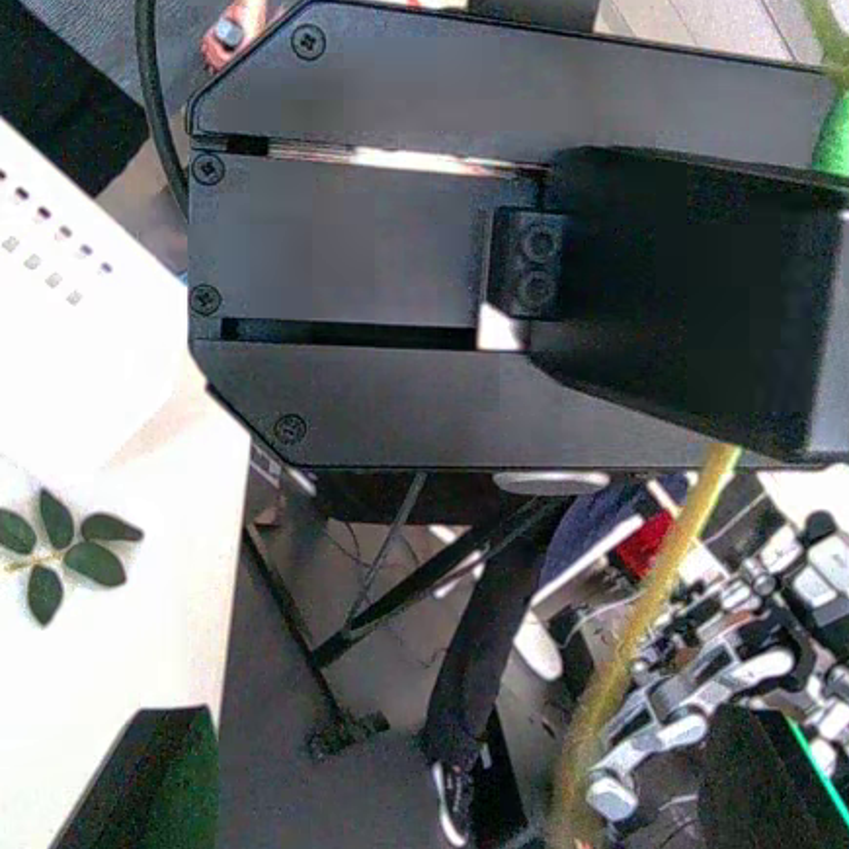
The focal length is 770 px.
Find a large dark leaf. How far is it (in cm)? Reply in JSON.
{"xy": [88, 559], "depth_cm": 56.9}
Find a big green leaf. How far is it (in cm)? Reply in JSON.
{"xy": [57, 520], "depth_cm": 57.3}
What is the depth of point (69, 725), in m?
0.463
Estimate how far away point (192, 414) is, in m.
0.872
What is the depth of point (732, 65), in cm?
11.2
